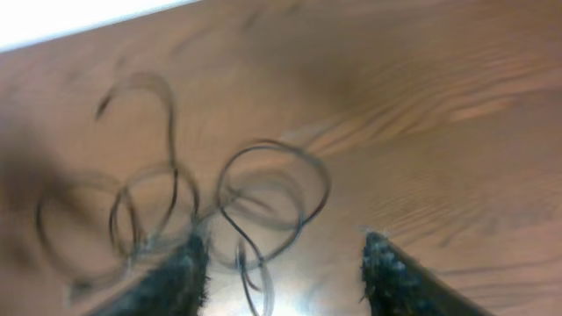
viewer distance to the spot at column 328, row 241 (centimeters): 43
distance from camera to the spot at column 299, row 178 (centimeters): 45
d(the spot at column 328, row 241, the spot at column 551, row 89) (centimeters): 44
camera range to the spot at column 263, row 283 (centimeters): 42
